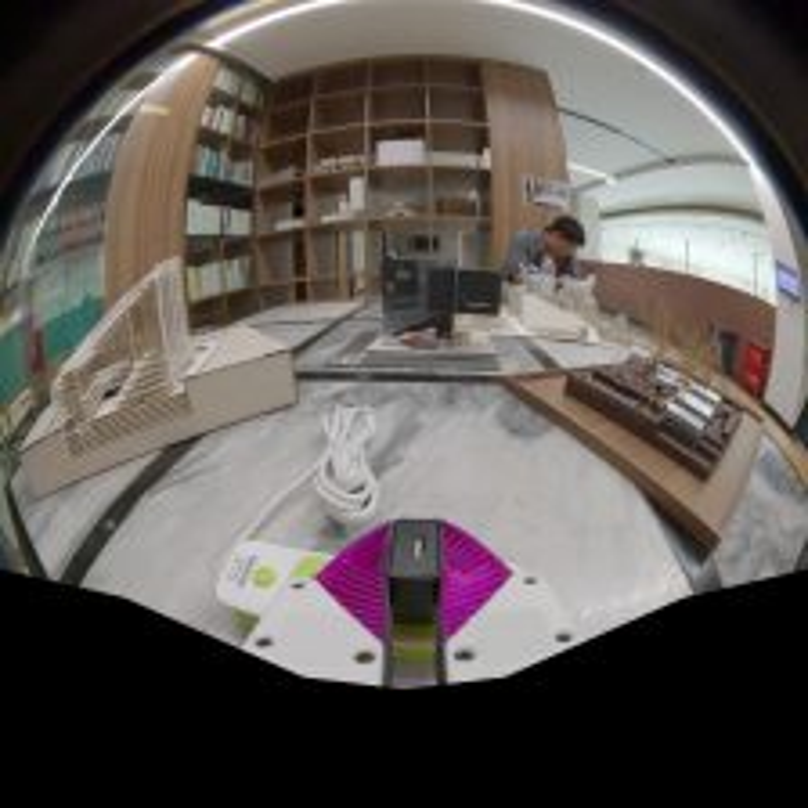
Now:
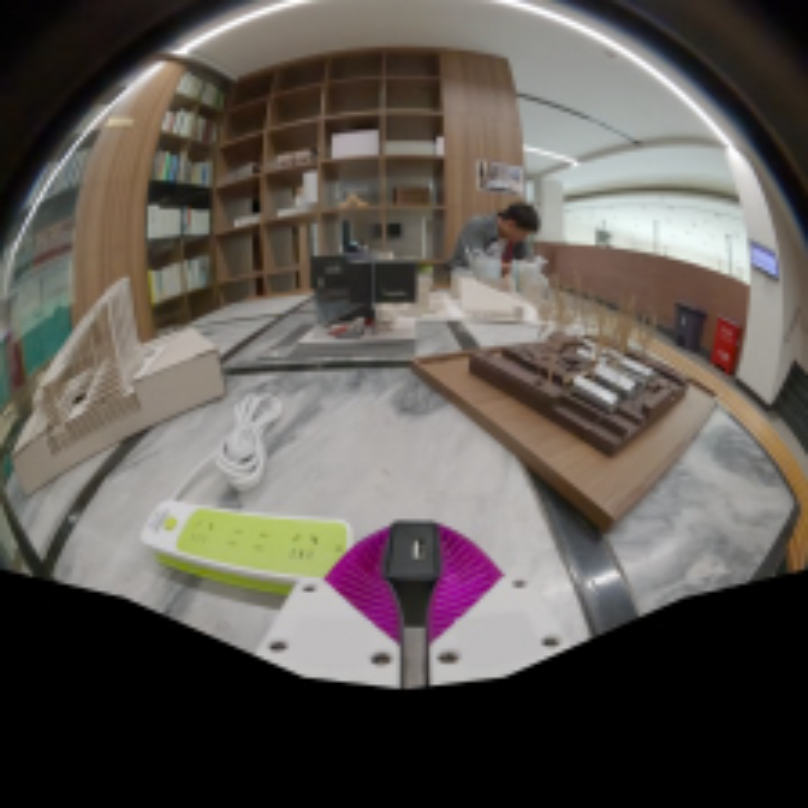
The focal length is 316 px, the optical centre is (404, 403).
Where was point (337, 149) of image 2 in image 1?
[383, 156]
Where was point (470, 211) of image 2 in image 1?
[517, 225]
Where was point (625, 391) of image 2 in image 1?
[706, 416]
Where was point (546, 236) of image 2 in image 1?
[583, 253]
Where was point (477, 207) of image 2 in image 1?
[524, 221]
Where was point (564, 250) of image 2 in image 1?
[601, 268]
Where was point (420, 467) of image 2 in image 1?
[552, 496]
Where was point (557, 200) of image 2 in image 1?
[593, 217]
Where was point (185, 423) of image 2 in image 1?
[249, 433]
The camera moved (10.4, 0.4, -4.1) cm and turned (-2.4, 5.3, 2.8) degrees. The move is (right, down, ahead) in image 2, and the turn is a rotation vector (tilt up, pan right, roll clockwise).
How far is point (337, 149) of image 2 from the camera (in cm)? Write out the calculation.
In image 1: (383, 156)
Lens distortion: too large to triangulate
Depth ≈ 210.4 cm
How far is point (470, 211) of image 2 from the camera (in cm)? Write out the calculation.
In image 1: (517, 225)
Lens distortion: too large to triangulate
Depth ≈ 224.5 cm
